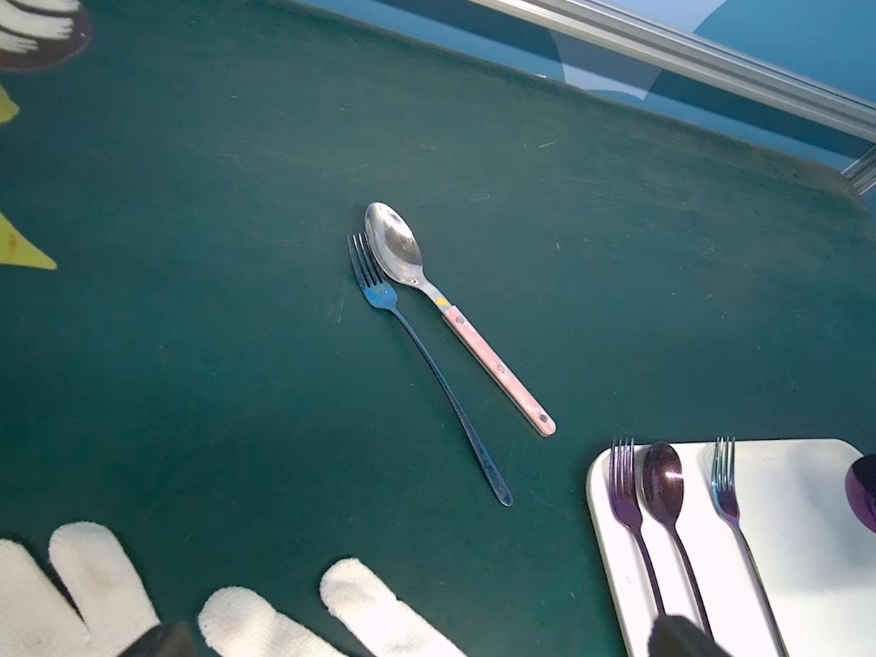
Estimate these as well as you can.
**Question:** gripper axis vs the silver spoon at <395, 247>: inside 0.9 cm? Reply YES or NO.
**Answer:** NO

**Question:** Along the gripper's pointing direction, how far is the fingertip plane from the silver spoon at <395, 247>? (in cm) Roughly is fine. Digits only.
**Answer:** 28

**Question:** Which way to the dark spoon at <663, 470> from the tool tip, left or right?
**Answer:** right

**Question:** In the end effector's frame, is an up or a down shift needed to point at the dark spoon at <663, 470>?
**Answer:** down

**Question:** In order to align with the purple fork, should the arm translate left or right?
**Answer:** right

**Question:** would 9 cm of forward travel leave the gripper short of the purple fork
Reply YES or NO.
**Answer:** YES

